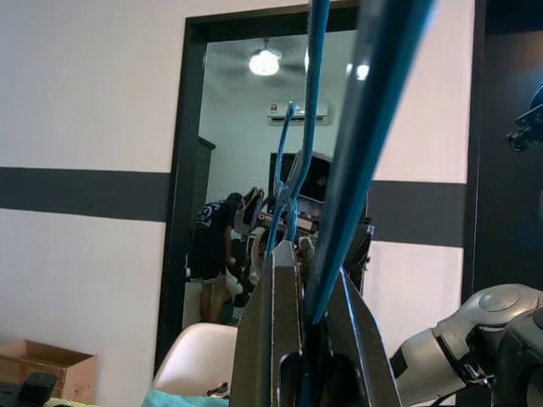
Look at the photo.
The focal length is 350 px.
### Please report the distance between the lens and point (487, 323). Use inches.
About 12.8 inches from the camera.

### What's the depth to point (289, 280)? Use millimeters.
Maybe 78 millimeters.

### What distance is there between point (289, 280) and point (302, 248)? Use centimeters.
Roughly 2.0 centimeters in a straight line.

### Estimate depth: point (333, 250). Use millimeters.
Its depth is about 60 millimeters.

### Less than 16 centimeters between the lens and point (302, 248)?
Yep.

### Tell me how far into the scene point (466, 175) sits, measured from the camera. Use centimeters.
103.5 centimeters.

